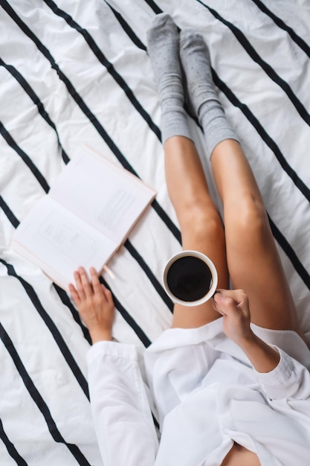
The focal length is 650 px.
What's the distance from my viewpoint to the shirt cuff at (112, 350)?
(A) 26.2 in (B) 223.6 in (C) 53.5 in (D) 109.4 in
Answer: (C)
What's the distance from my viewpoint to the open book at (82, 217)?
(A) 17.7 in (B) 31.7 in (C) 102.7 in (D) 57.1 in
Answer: (D)
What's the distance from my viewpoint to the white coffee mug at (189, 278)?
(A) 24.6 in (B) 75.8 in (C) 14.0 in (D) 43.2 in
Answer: (D)
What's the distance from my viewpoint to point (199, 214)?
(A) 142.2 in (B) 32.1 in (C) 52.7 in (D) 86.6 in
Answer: (C)
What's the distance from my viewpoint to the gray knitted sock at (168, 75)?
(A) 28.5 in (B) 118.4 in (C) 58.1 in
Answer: (C)
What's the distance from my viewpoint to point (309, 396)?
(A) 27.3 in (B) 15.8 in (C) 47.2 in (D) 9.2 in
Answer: (C)
